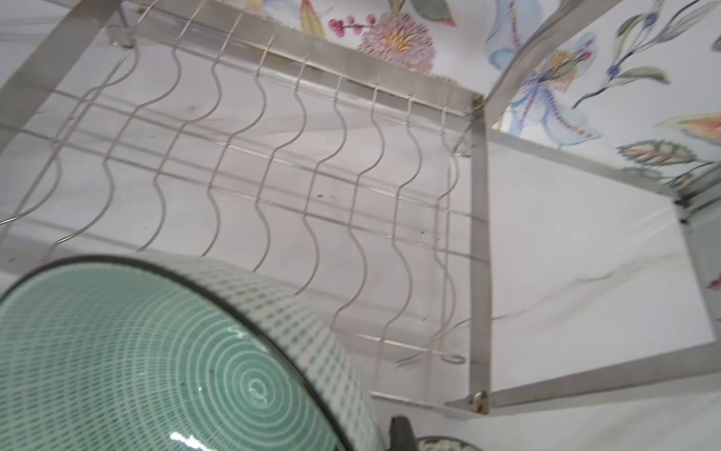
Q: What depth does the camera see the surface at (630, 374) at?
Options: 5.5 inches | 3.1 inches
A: 5.5 inches
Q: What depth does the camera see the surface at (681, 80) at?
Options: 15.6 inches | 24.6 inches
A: 15.6 inches
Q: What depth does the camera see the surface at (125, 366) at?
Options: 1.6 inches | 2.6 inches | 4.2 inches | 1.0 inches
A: 4.2 inches
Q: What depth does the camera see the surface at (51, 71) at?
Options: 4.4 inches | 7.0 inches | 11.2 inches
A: 11.2 inches
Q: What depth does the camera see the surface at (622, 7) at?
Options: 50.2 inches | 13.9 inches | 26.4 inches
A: 13.9 inches
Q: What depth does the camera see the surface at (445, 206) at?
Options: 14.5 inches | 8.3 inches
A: 14.5 inches
